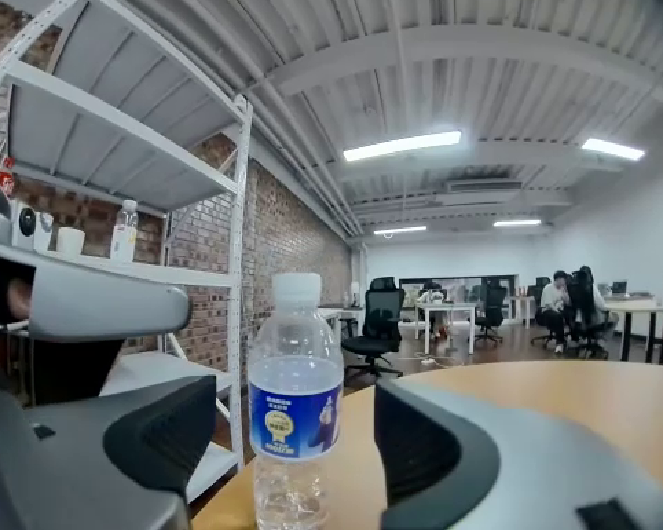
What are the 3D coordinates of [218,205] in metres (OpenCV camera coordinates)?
(-0.851, -0.464, 1.400)

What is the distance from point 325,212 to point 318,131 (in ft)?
5.204

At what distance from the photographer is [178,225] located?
0.946 metres

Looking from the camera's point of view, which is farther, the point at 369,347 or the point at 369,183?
the point at 369,183

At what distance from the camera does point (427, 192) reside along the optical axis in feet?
11.472

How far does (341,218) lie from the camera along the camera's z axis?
13.049 feet

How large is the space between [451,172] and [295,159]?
2.418 metres

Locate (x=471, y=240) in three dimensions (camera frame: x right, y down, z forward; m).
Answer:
(2.947, -0.533, 4.050)

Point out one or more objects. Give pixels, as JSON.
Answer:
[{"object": "bottle", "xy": [293, 419]}]

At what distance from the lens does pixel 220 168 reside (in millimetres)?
856

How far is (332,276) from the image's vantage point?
3840 millimetres

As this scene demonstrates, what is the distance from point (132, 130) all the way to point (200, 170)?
27.0 centimetres

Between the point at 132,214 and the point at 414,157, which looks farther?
the point at 414,157

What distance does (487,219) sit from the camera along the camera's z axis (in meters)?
3.939

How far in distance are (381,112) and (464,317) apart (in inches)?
144.53

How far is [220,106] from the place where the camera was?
2.401 ft

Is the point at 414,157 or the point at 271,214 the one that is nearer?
the point at 271,214

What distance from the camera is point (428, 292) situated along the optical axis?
10.830 ft
